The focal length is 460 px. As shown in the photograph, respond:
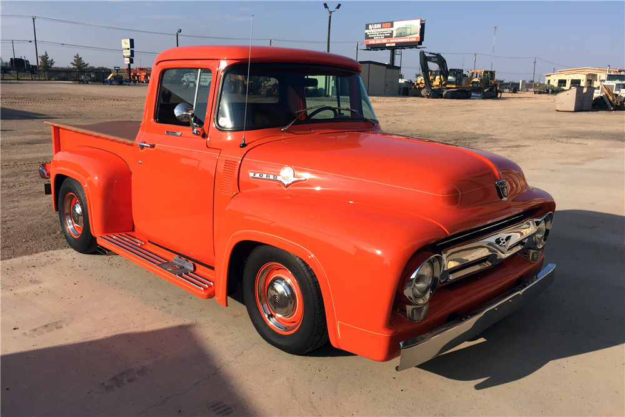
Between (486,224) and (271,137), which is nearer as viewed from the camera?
(486,224)

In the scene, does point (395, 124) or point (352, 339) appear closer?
point (352, 339)

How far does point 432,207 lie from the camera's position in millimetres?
2600

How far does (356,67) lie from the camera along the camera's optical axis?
4043 millimetres

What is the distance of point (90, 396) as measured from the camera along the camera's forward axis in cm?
269

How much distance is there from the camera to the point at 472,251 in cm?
272

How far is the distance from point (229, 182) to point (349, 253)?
1234 mm

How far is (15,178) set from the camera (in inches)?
321

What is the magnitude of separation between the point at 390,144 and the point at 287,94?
0.90m

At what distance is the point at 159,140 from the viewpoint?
12.7ft

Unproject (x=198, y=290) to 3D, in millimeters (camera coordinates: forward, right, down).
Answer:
(3273, -805, 578)

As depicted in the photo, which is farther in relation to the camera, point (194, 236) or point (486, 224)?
point (194, 236)

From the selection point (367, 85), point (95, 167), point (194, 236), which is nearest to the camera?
point (194, 236)

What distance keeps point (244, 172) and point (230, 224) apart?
1.33 ft

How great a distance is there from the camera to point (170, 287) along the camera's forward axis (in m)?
4.14

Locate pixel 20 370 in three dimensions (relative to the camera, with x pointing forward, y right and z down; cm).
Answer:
(293, -185, 102)

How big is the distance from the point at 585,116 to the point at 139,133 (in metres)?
26.0

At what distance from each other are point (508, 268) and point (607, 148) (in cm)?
1247

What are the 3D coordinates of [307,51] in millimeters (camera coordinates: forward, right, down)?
(3699, -42, -1252)

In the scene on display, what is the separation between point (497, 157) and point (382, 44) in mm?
65428

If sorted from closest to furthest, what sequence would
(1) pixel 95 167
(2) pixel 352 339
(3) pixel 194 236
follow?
(2) pixel 352 339 < (3) pixel 194 236 < (1) pixel 95 167

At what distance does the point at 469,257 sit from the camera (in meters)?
2.72

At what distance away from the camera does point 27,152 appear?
34.6ft
